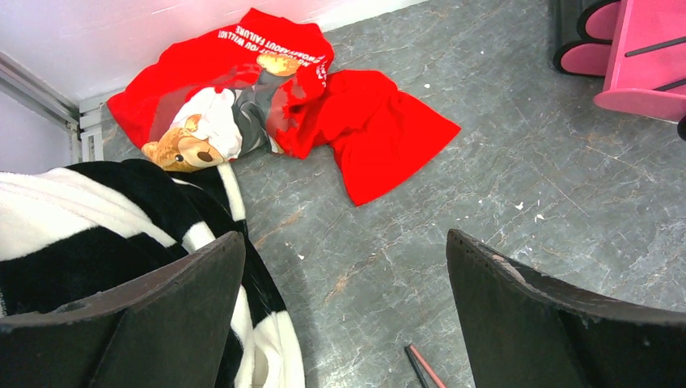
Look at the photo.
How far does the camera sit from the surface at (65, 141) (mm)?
Close to 519 mm.
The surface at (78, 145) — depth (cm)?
52.1 cm, roughly.
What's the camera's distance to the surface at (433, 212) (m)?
Close to 0.423 m.
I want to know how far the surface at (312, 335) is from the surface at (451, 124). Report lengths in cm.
Approximately 31.1 cm.
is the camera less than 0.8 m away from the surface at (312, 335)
Yep
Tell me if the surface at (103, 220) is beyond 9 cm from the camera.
Yep
